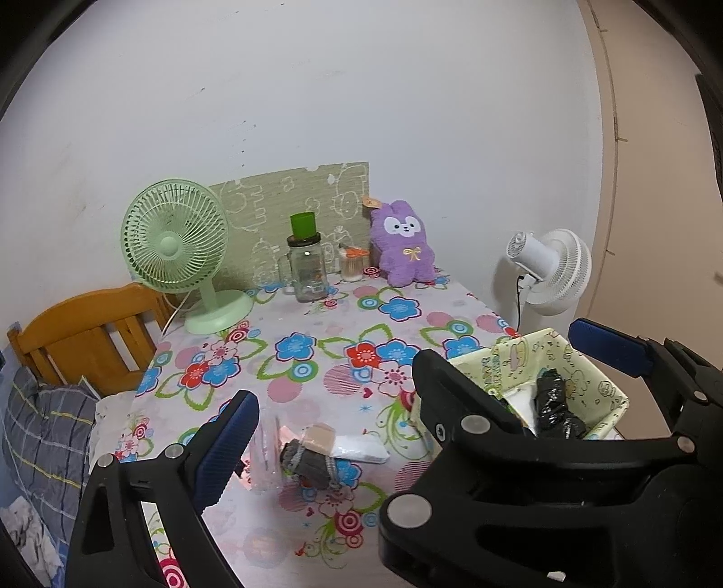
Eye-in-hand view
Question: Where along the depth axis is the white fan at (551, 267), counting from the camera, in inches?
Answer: It's about 27.0 in away.

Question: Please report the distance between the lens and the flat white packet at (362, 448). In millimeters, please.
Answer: Somewhere near 264 mm.

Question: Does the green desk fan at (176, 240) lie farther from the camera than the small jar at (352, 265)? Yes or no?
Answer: No

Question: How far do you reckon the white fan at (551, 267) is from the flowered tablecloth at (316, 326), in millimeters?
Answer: Looks like 691 mm.

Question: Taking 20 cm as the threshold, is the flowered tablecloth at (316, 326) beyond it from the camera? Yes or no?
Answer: Yes

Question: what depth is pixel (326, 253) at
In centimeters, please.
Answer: Its depth is about 70.1 cm.

